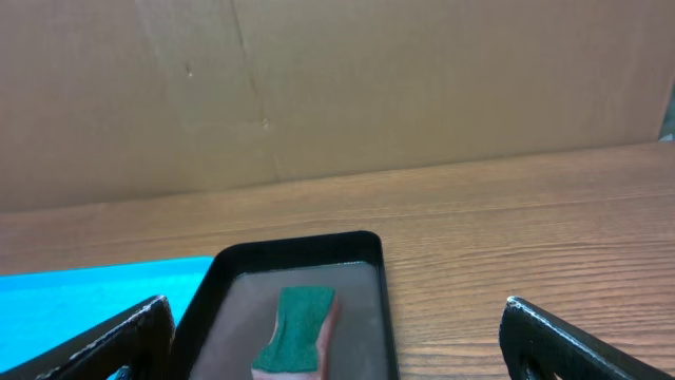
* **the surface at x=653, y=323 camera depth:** 27.5 cm
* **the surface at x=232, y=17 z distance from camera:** 52.1 cm
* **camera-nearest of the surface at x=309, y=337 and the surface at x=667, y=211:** The surface at x=309, y=337
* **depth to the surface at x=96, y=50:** 55.7 cm
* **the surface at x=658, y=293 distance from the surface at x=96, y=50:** 79.3 cm
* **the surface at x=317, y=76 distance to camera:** 55.8 cm
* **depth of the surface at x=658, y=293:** 30.0 cm
